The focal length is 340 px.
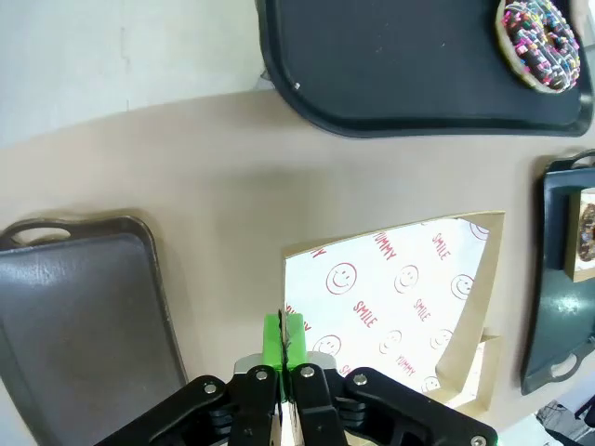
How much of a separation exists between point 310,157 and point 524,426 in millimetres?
866

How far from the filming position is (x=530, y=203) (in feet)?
1.294

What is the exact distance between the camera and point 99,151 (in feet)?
1.009

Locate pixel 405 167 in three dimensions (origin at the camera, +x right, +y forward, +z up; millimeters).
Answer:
(129, 362, 70)

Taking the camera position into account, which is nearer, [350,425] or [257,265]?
[350,425]

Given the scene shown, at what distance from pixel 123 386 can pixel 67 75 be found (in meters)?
0.367

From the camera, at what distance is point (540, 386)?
18.55 inches

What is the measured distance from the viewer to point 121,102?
0.997 feet

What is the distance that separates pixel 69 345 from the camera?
0.324 meters

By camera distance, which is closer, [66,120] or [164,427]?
[164,427]

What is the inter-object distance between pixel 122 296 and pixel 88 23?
31.2 cm

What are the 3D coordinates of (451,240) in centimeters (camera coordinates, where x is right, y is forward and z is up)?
(9.4, 18.3, -0.6)

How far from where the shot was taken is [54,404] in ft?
1.085

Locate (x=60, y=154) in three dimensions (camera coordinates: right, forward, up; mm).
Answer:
(-250, 300, 81)

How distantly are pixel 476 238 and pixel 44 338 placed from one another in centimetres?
45.5

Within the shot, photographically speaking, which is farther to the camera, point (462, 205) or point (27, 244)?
point (462, 205)

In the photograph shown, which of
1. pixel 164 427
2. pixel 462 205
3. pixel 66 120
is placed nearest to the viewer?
pixel 164 427

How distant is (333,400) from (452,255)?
131 mm

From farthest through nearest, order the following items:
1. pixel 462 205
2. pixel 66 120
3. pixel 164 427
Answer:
pixel 462 205 → pixel 66 120 → pixel 164 427

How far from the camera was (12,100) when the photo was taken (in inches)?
10.92

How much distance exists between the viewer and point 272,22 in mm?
206

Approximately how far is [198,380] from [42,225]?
31.6 centimetres

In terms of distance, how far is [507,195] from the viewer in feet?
1.280
